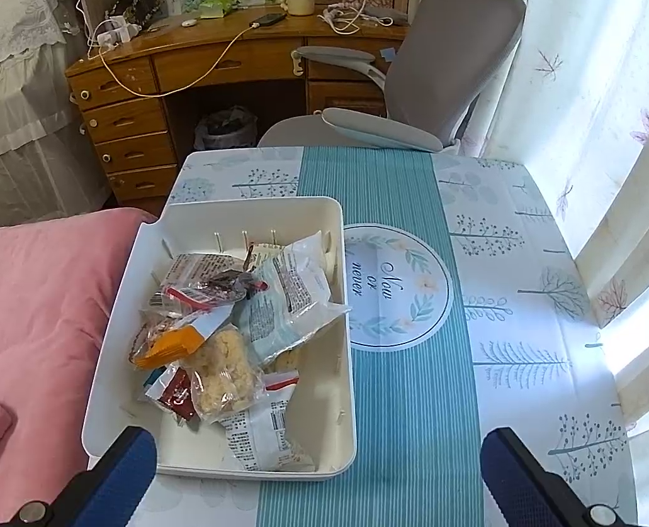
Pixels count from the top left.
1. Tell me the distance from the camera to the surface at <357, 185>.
61.8 cm
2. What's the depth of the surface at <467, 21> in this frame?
68.7 cm
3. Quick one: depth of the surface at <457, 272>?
50.6 cm
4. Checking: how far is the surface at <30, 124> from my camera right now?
103.1 cm
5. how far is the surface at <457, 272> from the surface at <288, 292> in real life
25.2 cm
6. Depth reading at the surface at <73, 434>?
48.4 cm
